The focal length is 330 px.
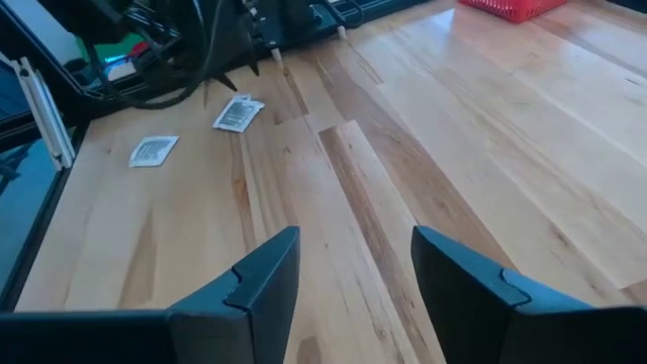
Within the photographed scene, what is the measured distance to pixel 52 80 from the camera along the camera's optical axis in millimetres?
443

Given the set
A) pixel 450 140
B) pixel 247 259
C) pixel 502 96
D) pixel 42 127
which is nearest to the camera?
pixel 247 259

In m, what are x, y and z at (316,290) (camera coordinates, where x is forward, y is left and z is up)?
(0.243, 0.010, -0.080)

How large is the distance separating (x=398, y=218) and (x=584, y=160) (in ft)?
0.53

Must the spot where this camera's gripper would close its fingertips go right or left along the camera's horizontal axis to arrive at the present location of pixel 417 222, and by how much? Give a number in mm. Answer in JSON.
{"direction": "right", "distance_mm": 59}

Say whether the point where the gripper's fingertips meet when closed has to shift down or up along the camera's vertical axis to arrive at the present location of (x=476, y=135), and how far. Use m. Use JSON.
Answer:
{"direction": "up", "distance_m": 0.063}

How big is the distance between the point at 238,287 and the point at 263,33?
1.652 ft

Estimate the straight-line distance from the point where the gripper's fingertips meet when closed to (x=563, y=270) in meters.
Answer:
0.18

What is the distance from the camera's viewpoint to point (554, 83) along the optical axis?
335 millimetres

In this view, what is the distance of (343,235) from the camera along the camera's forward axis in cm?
27.0

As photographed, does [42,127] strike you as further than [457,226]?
Yes

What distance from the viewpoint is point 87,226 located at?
1.117 feet

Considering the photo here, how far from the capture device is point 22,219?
369 millimetres

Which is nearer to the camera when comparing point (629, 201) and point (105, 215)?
point (629, 201)

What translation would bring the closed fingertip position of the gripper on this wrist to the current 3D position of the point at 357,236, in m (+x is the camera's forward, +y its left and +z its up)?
(0.157, -0.011, -0.025)

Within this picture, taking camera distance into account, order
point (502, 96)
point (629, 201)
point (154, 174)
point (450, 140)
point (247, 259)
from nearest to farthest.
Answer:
point (247, 259), point (629, 201), point (450, 140), point (502, 96), point (154, 174)

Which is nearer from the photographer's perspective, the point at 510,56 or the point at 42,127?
the point at 510,56

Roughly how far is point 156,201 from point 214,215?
8.0 cm

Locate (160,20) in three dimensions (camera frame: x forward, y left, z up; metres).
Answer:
(0.326, 0.171, 0.163)

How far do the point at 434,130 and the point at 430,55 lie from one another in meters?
0.15

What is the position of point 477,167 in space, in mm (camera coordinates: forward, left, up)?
(286, -129, 14)

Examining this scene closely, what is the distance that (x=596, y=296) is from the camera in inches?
7.90

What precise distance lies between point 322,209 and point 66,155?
0.37 metres

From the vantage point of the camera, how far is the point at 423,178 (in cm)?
29.1

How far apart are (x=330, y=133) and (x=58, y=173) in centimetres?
35.9

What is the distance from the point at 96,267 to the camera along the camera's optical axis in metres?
0.30

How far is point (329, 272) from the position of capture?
25.1cm
